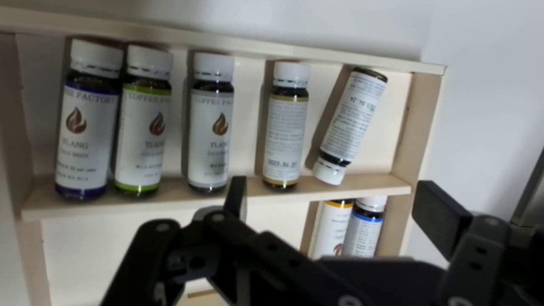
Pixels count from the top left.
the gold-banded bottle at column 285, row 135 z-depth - 7 in.
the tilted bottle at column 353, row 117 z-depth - 8 in.
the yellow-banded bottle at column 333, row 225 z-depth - 9 in.
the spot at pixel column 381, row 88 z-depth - 8 in.
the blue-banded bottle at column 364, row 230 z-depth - 9 in.
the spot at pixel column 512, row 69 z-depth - 11 in.
